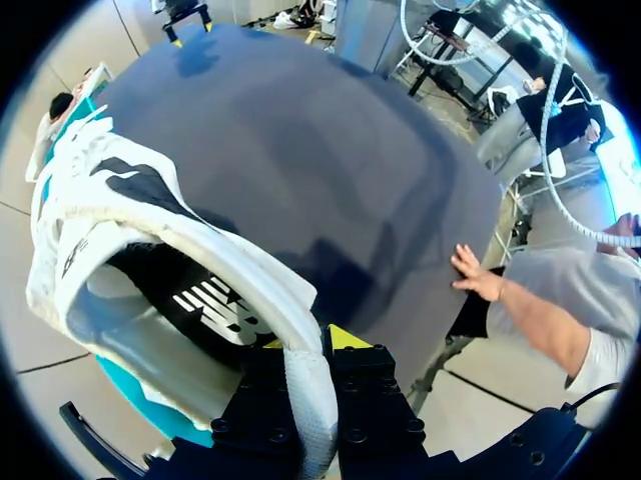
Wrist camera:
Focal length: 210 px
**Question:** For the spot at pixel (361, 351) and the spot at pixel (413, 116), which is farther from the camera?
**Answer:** The spot at pixel (413, 116)

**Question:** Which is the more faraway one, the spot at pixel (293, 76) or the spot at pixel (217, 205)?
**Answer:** The spot at pixel (293, 76)

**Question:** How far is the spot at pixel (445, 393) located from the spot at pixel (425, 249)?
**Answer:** 1113 millimetres

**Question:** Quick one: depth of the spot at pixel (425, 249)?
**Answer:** 405 millimetres

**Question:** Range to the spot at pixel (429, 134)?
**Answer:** 455 millimetres

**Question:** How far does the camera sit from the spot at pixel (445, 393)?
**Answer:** 855 millimetres

